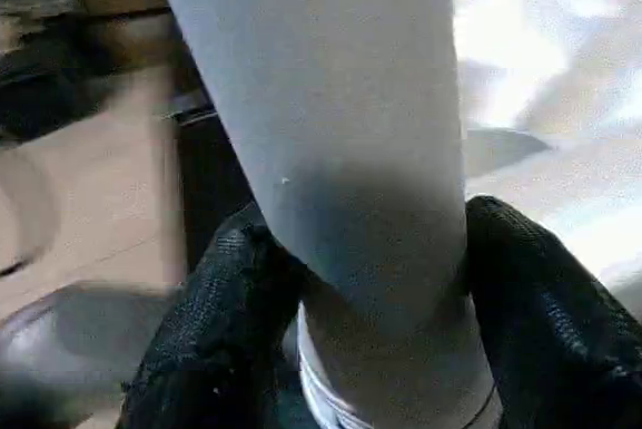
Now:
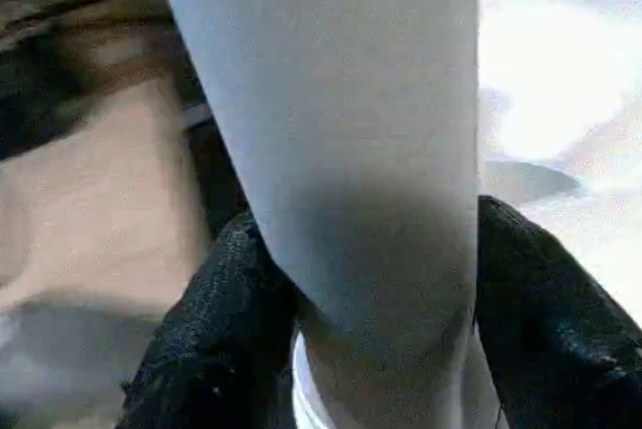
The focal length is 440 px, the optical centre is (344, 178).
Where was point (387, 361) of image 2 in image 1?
moved
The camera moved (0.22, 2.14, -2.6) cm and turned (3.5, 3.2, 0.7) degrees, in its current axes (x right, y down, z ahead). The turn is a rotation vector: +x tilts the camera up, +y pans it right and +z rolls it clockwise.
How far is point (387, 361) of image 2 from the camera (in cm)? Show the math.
Match in image 1: it moved, so can't triangulate
Depth by eye: about 9.7 cm
